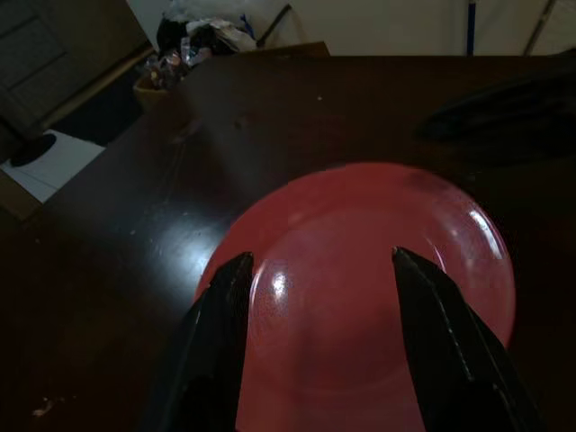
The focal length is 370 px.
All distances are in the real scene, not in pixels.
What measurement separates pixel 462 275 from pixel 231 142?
315mm

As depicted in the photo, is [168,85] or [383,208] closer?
[383,208]

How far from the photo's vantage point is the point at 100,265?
37.4cm

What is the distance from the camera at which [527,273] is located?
20.9 cm

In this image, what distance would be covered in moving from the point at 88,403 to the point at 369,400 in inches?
8.01

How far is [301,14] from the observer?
1266 mm

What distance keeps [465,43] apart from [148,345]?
3.742ft

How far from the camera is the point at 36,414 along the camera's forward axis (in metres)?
0.27

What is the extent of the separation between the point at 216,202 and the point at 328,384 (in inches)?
8.77

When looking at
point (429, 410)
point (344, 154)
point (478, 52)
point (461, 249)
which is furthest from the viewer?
point (478, 52)

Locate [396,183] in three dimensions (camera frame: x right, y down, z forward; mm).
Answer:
(79, -23, 276)

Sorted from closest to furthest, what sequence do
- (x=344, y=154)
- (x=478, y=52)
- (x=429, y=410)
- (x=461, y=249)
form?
(x=429, y=410) < (x=461, y=249) < (x=344, y=154) < (x=478, y=52)

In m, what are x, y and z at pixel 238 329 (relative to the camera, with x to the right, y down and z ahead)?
(-0.012, 0.027, 0.086)

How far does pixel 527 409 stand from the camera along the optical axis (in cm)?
6.1

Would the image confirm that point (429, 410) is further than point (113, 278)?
No

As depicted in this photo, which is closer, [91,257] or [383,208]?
[383,208]

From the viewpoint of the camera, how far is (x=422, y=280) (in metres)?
0.09

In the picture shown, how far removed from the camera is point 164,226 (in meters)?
0.38

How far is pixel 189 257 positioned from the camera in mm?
332

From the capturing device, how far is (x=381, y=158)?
1.068 ft

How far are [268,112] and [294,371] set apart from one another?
1.101 ft

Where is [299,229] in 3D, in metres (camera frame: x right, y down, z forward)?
(0.006, 0.012, 0.292)

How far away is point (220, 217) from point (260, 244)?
8.1cm
